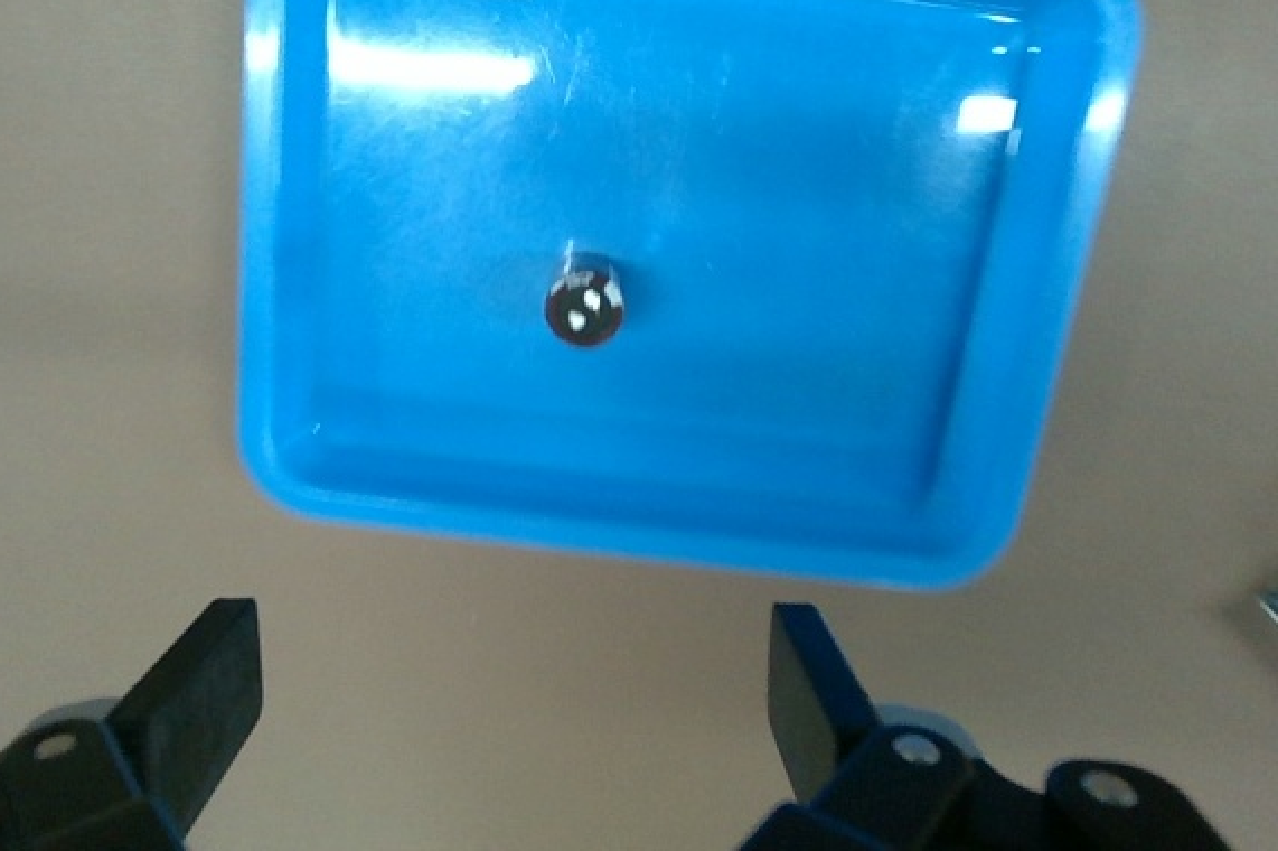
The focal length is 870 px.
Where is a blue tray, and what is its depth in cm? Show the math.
Location: (818, 135)
Edge pixels: (246, 175), (1079, 274)
Size in pixels = sqrt((1079 - 246)^2 + (274 - 175)^2) = 839 px
True size: about 33.3 cm
Distance from the camera = focal length * true size / size in pixels = 870 * 33.3 / 839 = 34.5 cm
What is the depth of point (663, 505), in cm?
38.5
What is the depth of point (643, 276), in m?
0.376
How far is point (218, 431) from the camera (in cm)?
39.7
